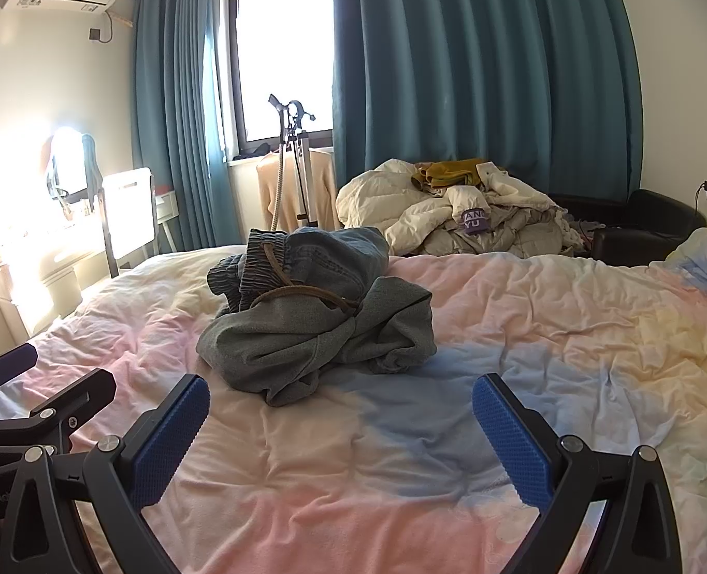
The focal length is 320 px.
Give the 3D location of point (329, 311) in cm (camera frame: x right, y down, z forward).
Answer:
(-2.7, 2.8, 36.4)

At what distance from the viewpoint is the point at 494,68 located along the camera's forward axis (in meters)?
1.160

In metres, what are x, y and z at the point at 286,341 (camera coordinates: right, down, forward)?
(-0.072, 0.059, 0.333)

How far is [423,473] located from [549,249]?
100.9cm

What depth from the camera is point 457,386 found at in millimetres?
338

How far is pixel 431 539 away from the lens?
0.181 m

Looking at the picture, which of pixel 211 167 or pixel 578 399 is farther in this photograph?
pixel 211 167

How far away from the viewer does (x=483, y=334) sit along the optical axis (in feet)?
1.378

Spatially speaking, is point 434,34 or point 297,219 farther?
point 297,219

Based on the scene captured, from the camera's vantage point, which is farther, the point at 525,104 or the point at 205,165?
the point at 205,165

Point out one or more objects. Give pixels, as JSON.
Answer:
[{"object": "dark armchair", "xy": [643, 224]}]

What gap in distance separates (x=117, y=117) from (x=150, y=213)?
3.041 feet

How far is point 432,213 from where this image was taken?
3.512ft

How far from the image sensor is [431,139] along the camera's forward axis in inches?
54.85

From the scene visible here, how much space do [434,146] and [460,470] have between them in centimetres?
146.9

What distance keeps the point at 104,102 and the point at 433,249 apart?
2.058 metres

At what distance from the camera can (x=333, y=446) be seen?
0.891 feet

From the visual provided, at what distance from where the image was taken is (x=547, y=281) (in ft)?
1.661
